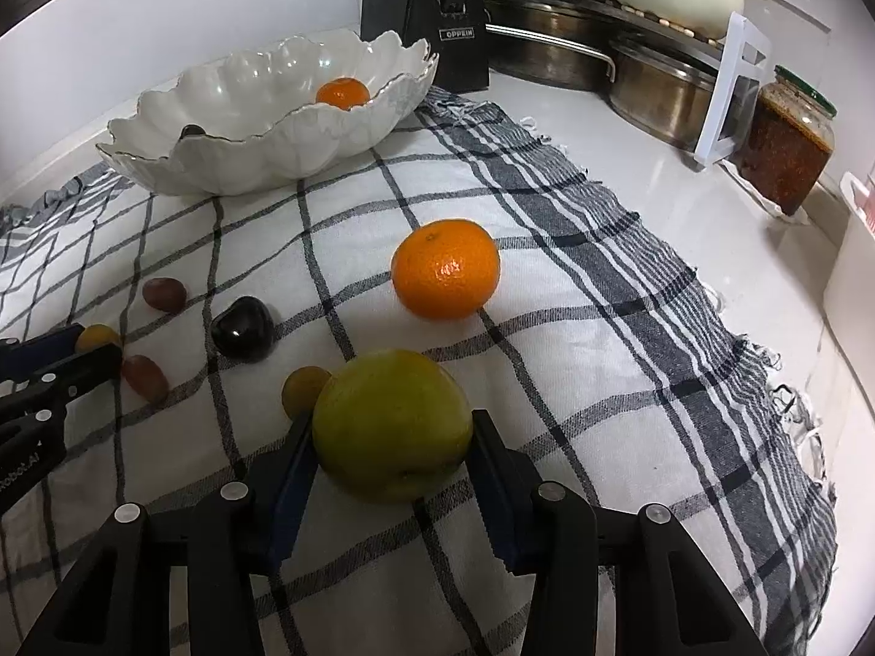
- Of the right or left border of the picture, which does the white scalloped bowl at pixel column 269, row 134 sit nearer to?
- left
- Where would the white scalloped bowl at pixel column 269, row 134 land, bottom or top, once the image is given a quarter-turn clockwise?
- top
